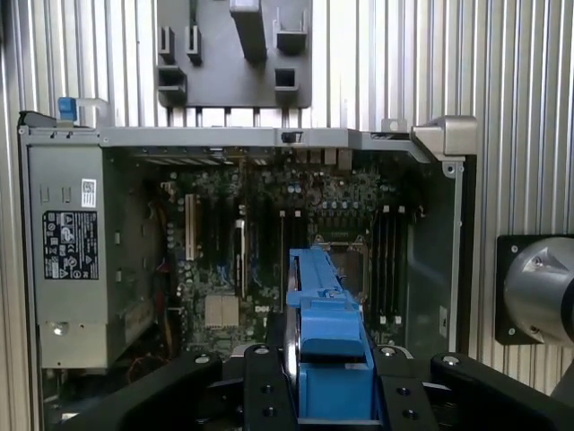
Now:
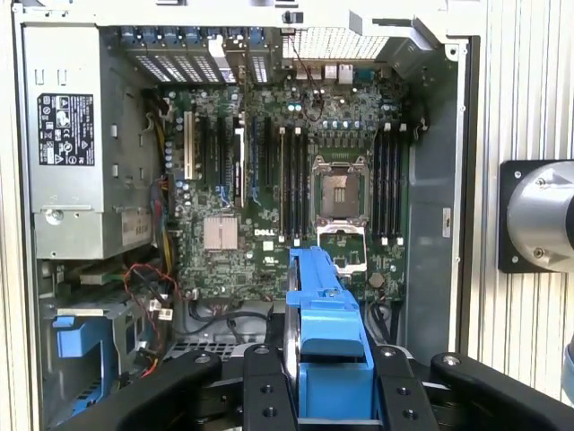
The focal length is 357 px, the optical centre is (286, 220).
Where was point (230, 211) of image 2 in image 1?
[231, 289]
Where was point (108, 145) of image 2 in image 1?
[111, 254]
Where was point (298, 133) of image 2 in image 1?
[298, 216]
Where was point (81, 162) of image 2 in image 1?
[85, 277]
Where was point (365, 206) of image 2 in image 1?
[364, 283]
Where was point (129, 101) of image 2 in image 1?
[132, 198]
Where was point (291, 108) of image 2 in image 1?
[290, 190]
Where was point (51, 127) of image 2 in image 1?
[56, 242]
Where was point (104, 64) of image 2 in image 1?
[107, 178]
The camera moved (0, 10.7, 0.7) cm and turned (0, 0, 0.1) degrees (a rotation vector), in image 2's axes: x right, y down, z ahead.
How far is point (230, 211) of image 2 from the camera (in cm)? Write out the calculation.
Match in image 1: (231, 289)
Lens distortion: small
Without the rotation = (231, 289) rotated by (0, 0, -0.1) degrees = (231, 289)
Disparity in y = 289 - 211 = 78 px
Pixels from centre = 289 - 220 = 69 px
Depth = (focal length * move down - pixels from centre * move ahead) / disparity = (357 * 10.7 - 69 * 0.7) / 78 = (3819.9 - 48.3) / 78 = 3771.6 / 78 = 48.4 cm
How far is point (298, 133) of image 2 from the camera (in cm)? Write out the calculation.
Match in image 1: (298, 216)
Lens distortion: small
Without the rotation = (298, 216) rotated by (0, 0, -0.1) degrees = (298, 216)
Disparity in y = 216 - 133 = 83 px
Pixels from centre = 216 - 220 = -4 px
Depth = (focal length * move down - pixels from centre * move ahead) / disparity = (357 * 10.7 - (-4) * 0.7) / 83 = (3819.9 - (-2.8)) / 83 = 3822.7 / 83 = 46.1 cm
